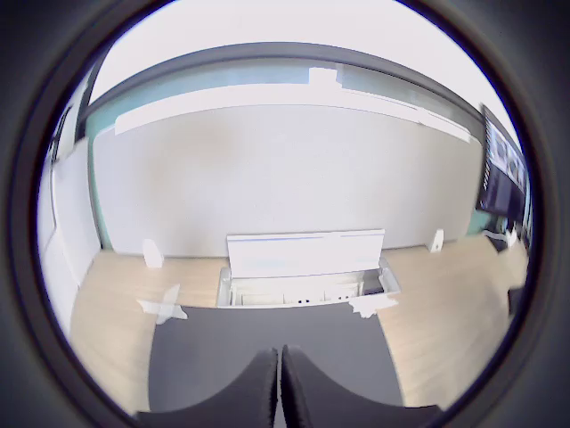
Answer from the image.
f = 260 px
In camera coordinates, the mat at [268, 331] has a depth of 0.364 metres.
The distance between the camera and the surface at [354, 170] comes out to 0.424 metres.
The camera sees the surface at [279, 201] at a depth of 0.447 metres.
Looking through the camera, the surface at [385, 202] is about 0.462 metres away.
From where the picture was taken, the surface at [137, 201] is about 0.420 metres away.
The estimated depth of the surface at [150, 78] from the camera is 0.298 metres.
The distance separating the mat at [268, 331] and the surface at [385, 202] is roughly 0.320 metres.
